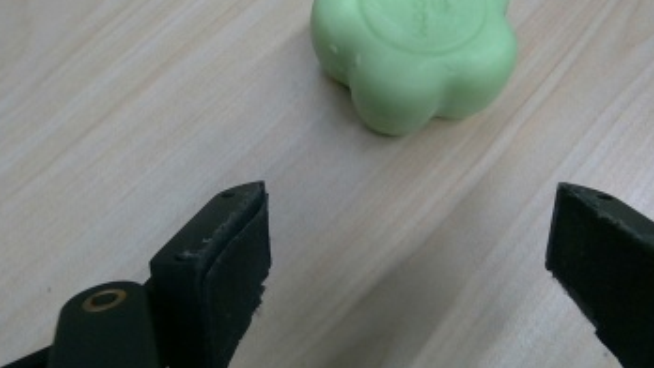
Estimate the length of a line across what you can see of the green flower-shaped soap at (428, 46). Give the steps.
Physical size ≈ 6.1 cm
Edge pixels: (314, 46), (515, 46)
Apparent size = 515 - 314 = 201 px
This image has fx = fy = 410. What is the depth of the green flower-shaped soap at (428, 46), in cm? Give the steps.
Distance from the camera = focal length × physical size / apparent size = 410 × 6.1 / 201 = 12.4 cm
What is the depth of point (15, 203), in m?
0.135
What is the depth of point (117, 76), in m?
0.148
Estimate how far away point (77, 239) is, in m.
0.132
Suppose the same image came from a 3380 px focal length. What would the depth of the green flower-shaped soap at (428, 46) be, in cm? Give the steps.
Distance from the camera = focal length × physical size / apparent size = 3380 × 6.1 / 201 = 102.6 cm
